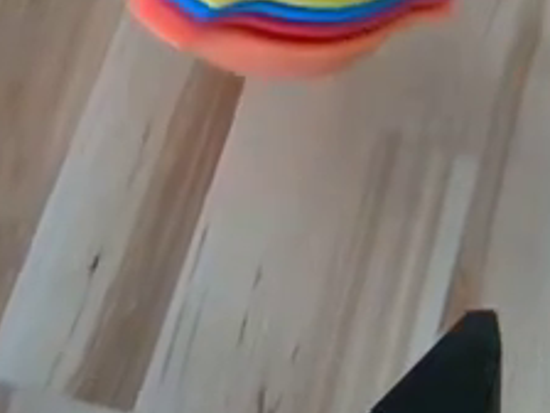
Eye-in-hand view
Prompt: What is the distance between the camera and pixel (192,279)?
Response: 27.0 cm

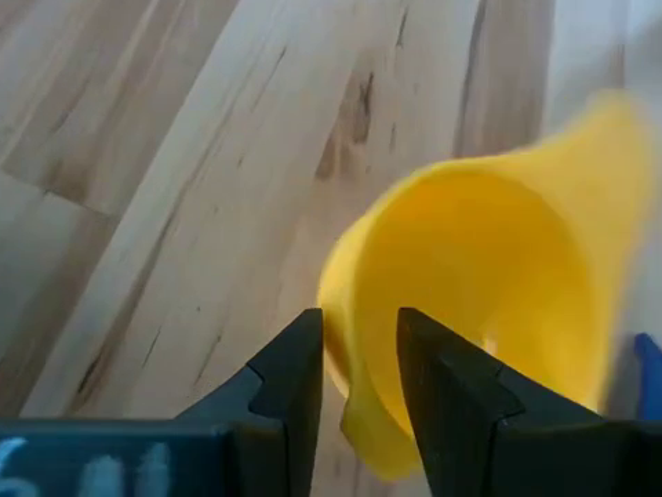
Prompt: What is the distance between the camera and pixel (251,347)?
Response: 11.9 cm

